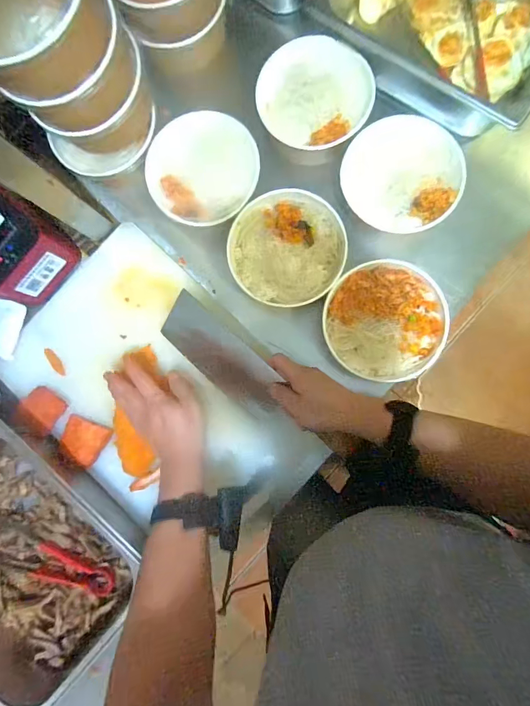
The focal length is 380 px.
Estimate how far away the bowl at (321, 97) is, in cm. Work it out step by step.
Endpoints: (315, 34), (315, 165)
Actual size ≈ 19.3 cm
Size in the image = 165 - 34 = 131 px
Distance = focal length * actual size / size in the image = 380 * 19.3 / 131 = 56.0 cm
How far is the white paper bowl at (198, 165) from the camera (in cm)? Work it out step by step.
Endpoints: (201, 110), (201, 227)
Actual size ≈ 16.8 cm
Size in the image = 227 - 110 = 117 px
Distance = focal length * actual size / size in the image = 380 * 16.8 / 117 = 54.6 cm
